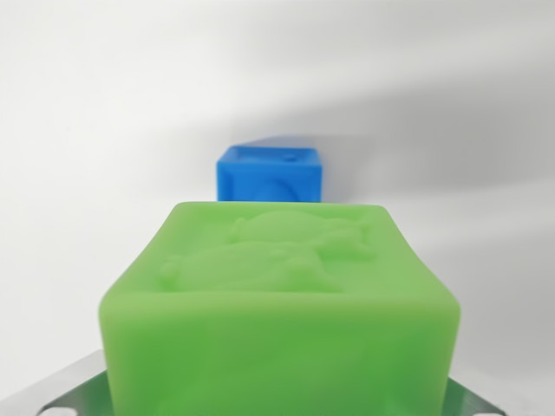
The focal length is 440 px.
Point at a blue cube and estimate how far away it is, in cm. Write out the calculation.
Pixel: (253, 173)
Edge pixels: (217, 173), (321, 174)
Size in the image = sqrt((321 - 217)^2 + (174 - 173)^2) = 104 px
Actual size ≈ 5.3 cm
Depth = focal length * actual size / size in the image = 440 * 5.3 / 104 = 22.4 cm
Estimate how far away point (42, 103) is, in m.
0.263
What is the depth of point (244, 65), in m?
0.254
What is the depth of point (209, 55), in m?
0.253
